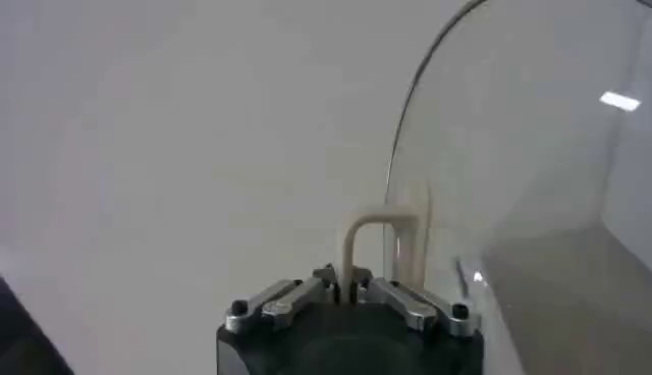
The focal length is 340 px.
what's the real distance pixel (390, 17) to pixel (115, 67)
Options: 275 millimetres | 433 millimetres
433 millimetres
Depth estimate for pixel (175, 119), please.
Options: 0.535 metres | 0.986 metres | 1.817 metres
0.535 metres
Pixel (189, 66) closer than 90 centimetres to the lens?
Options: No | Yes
Yes
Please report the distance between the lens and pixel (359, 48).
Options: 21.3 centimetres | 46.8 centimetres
46.8 centimetres
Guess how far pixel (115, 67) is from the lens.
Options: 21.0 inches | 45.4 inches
21.0 inches
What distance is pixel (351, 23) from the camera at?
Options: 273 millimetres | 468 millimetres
468 millimetres
